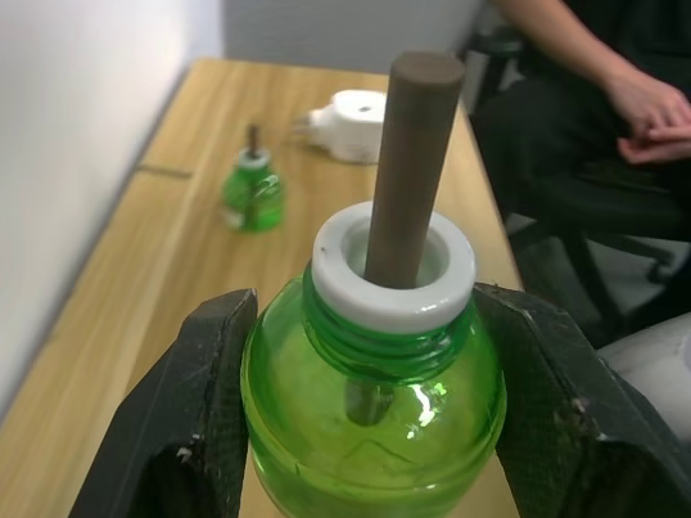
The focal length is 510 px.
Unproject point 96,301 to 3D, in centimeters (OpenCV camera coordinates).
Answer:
(-14.8, 2.5, 29.3)

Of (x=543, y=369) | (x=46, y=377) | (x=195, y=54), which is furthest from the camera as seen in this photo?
(x=195, y=54)

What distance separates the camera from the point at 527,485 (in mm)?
74

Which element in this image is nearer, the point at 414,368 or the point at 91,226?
the point at 414,368

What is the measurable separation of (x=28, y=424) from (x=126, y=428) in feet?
0.725

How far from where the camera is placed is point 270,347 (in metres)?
0.076

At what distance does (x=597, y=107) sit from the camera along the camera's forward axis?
0.912m

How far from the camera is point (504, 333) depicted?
0.256 feet

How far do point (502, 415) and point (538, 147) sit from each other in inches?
36.48

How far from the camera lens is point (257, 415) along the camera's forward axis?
0.241ft

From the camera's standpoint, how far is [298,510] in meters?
0.080

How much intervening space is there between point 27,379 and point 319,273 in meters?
0.251

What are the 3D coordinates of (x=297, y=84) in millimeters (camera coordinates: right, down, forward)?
(-51, -184, 533)

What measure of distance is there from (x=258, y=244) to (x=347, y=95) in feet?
0.553

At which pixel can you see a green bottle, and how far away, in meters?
(373,404), 0.070 meters

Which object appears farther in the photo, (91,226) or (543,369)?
(91,226)

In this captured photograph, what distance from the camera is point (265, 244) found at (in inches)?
13.46

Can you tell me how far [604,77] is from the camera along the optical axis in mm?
822
